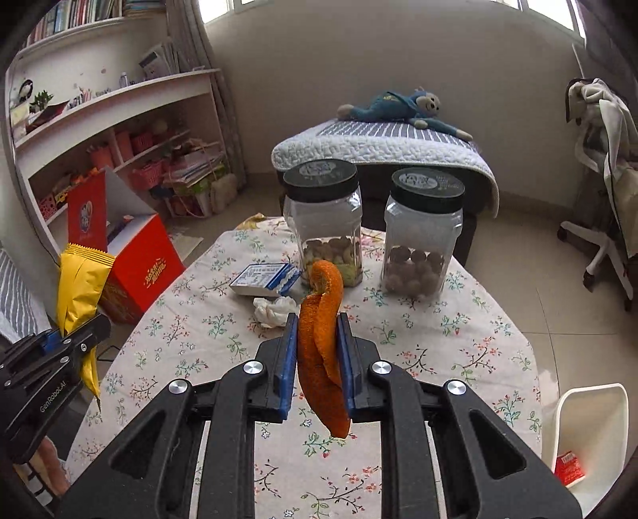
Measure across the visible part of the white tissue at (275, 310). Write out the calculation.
True size ~ 3.3 cm
Edges: (275, 300), (276, 326)
Size in pixels = sqrt((276 - 275)**2 + (326 - 300)**2) = 26 px
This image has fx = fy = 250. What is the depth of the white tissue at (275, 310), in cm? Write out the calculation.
Depth = focal length * true size / size in pixels = 250 * 3.3 / 26 = 31.7 cm
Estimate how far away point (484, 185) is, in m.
0.433
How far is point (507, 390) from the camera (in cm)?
19.6
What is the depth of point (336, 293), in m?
0.108
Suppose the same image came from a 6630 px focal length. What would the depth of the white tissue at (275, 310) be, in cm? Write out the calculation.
Depth = focal length * true size / size in pixels = 6630 * 3.3 / 26 = 841.5 cm
